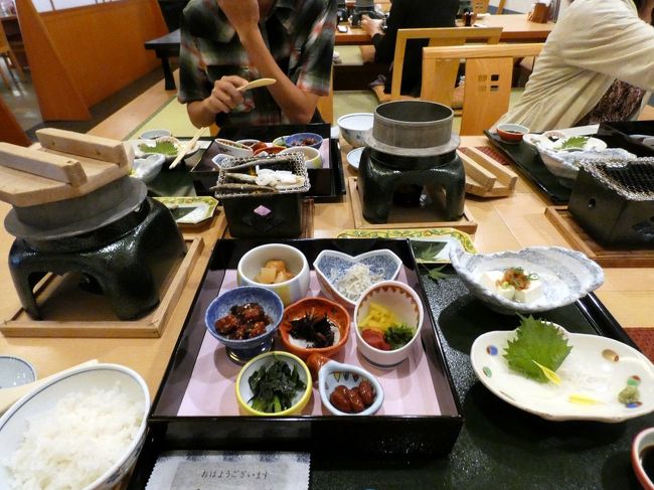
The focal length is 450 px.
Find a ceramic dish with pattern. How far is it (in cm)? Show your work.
Pixel: (534, 264)
Endpoints: (458, 274), (603, 280)
Span in the image = √((603 − 458)² + (280 − 274)²) = 145 px
Real span ≈ 17.5 cm
Depth = focal length × real span ÷ span in the image = 450 × 17.5 ÷ 145 = 54.3 cm
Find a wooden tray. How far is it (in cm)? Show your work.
Pixel: (407, 216)
Endpoints: (351, 205), (476, 227)
Span in the image = √((476 − 351)² + (227 − 205)²) = 127 px
Real span ≈ 19.5 cm
Depth = focal length × real span ÷ span in the image = 450 × 19.5 ÷ 127 = 69.1 cm
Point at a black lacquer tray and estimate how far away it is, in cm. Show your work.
Pixel: (317, 177)
Endpoints: (202, 155), (341, 165)
Span in the image = √((341 − 202)² + (165 − 155)²) = 139 px
Real span ≈ 23.1 cm
Depth = focal length × real span ÷ span in the image = 450 × 23.1 ÷ 139 = 74.8 cm
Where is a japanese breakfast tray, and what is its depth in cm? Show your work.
Pixel: (313, 426)
Endpoints: (168, 371), (452, 392)
Span in the image = √((452 − 168)² + (392 − 371)²) = 285 px
Real span ≈ 26.5 cm
Depth = focal length × real span ÷ span in the image = 450 × 26.5 ÷ 285 = 41.8 cm
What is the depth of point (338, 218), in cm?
71.5
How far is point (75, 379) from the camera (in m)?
0.44
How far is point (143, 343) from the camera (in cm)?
51.7
